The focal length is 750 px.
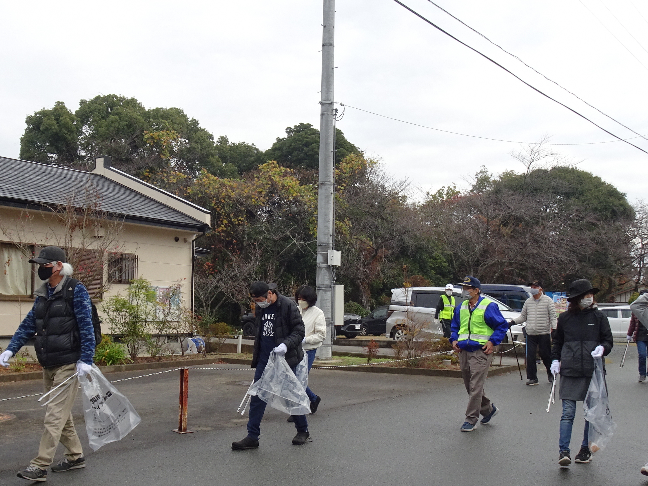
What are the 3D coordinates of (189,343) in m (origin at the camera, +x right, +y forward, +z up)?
(-3.11, 17.13, -2.31)

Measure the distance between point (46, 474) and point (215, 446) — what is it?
188 cm

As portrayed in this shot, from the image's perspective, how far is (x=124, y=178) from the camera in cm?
2167

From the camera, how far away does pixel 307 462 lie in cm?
687

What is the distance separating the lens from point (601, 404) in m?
6.87

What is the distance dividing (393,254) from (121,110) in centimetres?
1602

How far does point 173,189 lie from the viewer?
27.1m

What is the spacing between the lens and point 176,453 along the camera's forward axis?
719 centimetres

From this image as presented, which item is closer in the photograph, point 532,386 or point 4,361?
point 4,361

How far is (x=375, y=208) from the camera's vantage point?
30.1m

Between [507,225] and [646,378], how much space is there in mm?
21843

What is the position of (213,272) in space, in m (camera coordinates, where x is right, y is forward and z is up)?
(-3.73, 25.13, -1.01)

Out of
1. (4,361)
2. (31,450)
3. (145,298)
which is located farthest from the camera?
(145,298)

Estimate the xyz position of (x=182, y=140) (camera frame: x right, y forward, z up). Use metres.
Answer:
(-7.06, 37.54, 5.09)

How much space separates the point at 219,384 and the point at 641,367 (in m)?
8.20

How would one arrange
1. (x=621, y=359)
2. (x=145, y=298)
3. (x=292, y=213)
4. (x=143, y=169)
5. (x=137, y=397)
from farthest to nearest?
(x=143, y=169), (x=292, y=213), (x=621, y=359), (x=145, y=298), (x=137, y=397)

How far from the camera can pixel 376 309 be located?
94.0ft

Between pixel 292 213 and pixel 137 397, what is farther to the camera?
pixel 292 213

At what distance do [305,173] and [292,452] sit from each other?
26.9 meters

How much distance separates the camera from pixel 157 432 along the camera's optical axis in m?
8.26

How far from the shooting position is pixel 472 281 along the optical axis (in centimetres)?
903

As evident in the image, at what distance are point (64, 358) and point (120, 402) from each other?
65 cm

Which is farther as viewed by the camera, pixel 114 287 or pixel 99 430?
pixel 114 287
